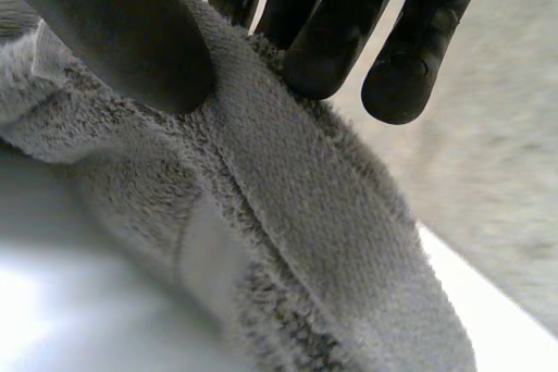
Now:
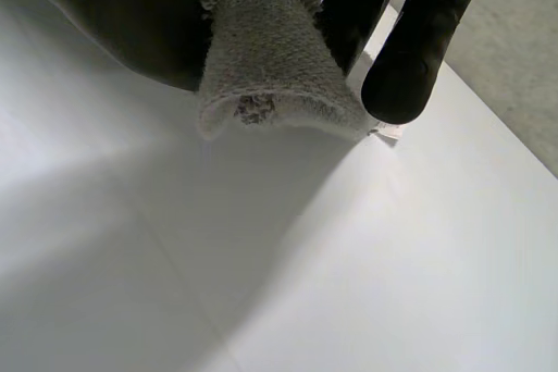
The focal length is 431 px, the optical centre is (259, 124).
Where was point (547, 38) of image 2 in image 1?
out of view
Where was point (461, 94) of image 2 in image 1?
out of view
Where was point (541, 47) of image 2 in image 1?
out of view
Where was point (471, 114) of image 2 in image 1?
out of view
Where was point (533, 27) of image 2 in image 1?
out of view
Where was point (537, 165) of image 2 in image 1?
out of view
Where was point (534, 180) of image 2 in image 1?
out of view
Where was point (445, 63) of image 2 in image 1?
out of view
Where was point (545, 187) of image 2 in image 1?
out of view
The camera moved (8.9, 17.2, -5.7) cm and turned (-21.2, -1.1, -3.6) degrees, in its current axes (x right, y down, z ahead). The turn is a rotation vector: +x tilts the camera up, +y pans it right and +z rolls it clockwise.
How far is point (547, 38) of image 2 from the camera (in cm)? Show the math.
Match in image 1: out of view, so can't triangulate
Estimated depth: about 52.3 cm
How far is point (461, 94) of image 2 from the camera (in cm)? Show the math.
Match in image 1: out of view, so can't triangulate
Estimated depth: about 53.8 cm
